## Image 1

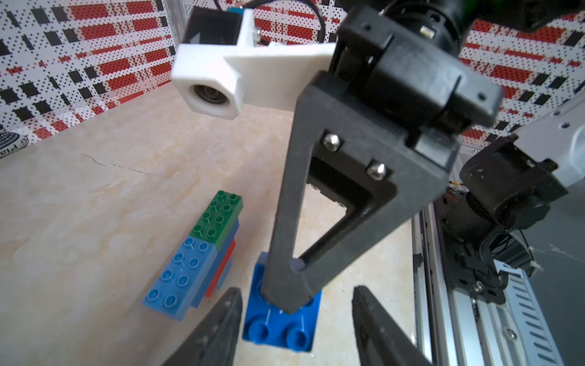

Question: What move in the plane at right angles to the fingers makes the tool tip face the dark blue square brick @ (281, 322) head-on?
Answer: left: 7 mm; down: 8 mm

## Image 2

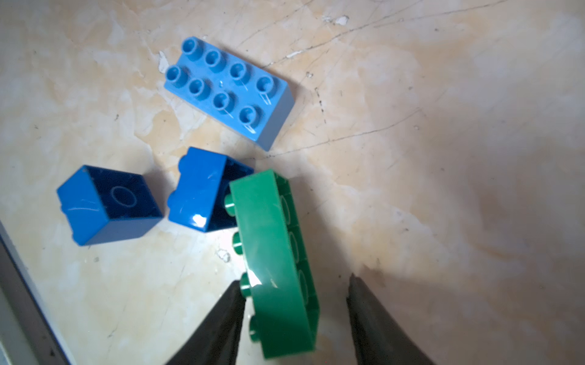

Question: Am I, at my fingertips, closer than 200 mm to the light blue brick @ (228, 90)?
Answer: yes

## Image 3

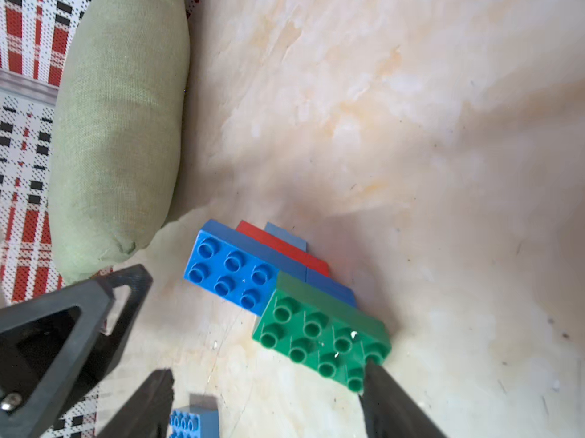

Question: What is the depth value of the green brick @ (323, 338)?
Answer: ~151 mm

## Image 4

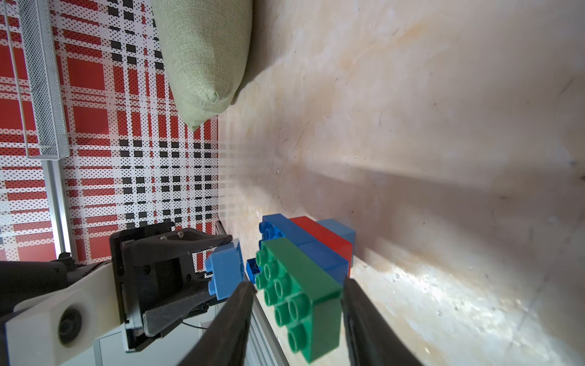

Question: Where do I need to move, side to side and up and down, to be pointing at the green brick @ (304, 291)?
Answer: right: 4 mm; up: 9 mm

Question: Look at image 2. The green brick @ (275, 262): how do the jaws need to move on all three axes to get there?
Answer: left: 8 mm; up: 26 mm; back: 6 mm

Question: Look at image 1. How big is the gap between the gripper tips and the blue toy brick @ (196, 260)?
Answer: ~142 mm

